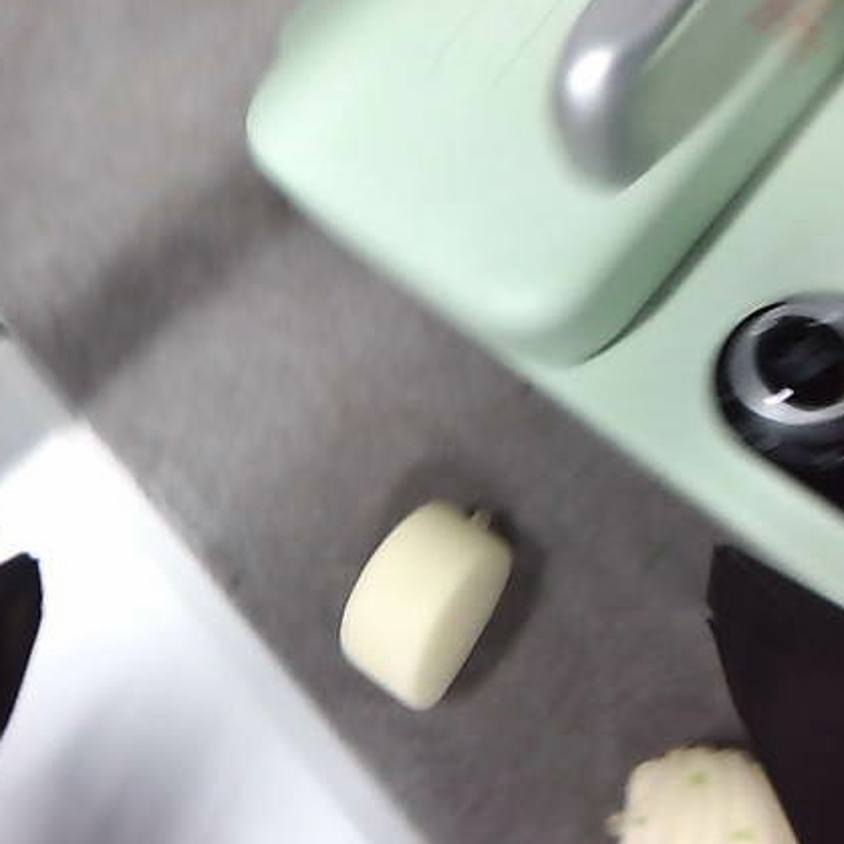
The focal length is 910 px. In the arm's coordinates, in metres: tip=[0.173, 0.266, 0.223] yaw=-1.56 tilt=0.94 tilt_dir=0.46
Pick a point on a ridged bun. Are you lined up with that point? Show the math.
Ridged bun: at (701, 806)
Going straight down, the gripper lands at: (707, 700)
Offset right in the picture ≈ 0.000 m
Offset up in the picture ≈ -0.028 m
Picture right, in the arm's axes = (cos(yaw), sin(yaw)) = (cos(-1.56), sin(-1.56)) = (0.011, -1.000)
Picture up, in the arm's axes = (-sin(yaw), cos(yaw)) = (1.000, 0.011)
Move = offset right × picture right + offset up × picture up = 0.000 × (0.011, -1.000) + (-0.028) × (1.000, 0.011) = (-0.028, 0.000) m
Target = tip + move = (0.173, 0.266) + (-0.028, 0.000) = (0.145, 0.266) m
Length of the move = √((-0.028)² + 0.000²) = 0.028 m
Lined up (within 0.02 m)? 0.028 ≥ 0.02, so no
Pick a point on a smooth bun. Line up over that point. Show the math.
Smooth bun: at (424, 603)
Going straight down, the gripper lands at: (707, 700)
Offset right in the picture ≈ -0.074 m
Offset up in the picture ≈ 0.029 m
Picture right, in the arm's axes = (cos(yaw), sin(yaw)) = (cos(-1.56), sin(-1.56)) = (0.011, -1.000)
Picture up, in the arm's axes = (-sin(yaw), cos(yaw)) = (1.000, 0.011)
Move = offset right × picture right + offset up × picture up = -0.074 × (0.011, -1.000) + 0.029 × (1.000, 0.011) = (0.028, 0.074) m
Target = tip + move = (0.173, 0.266) + (0.028, 0.074) = (0.201, 0.340) m
Length of the move = √(0.028² + 0.074²) = 0.079 m
Lined up already (within 0.02 m)? 0.079 ≥ 0.02, so no
